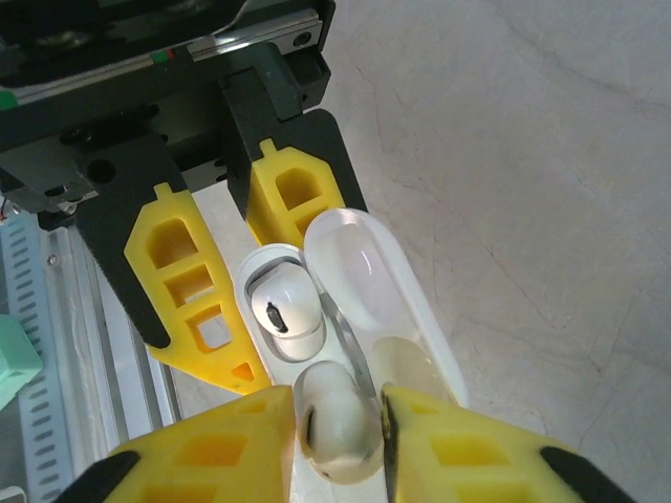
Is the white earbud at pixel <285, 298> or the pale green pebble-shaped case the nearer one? the white earbud
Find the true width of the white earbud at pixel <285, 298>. 1.3 cm
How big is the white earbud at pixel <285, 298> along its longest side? 2.1 cm
